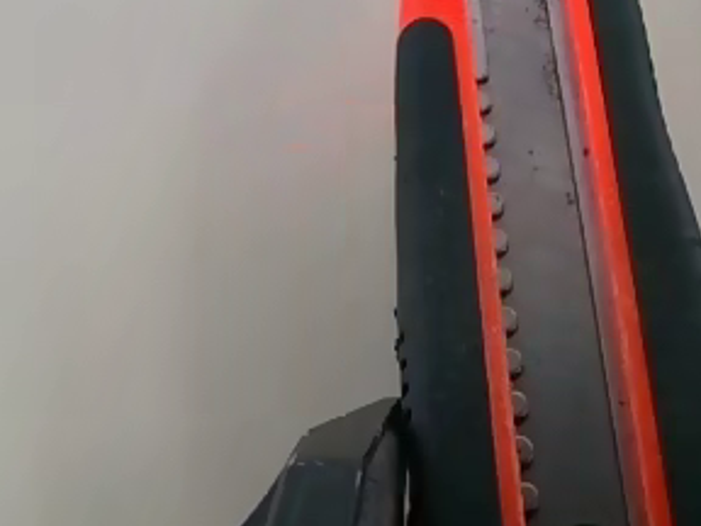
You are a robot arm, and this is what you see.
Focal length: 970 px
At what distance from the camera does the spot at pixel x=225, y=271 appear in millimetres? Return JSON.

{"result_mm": 121}

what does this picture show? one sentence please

a close-up of an orange and black utility knife on a plain pale background, with a dark gripper finger at the bottom edge.

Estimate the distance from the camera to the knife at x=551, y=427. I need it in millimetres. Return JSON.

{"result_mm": 85}

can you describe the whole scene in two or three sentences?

an orange and black utility knife runs from top to bottom along the right side, with a grey metal strip down its middle and a row of small rounded bumps beside it. a dark gripper finger comes in from the bottom, right up against the knife's left side. the rest of the view is a blank, pale greyish surface.

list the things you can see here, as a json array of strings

["orange and black utility knife", "dark gripper finger", "plain pale surface"]

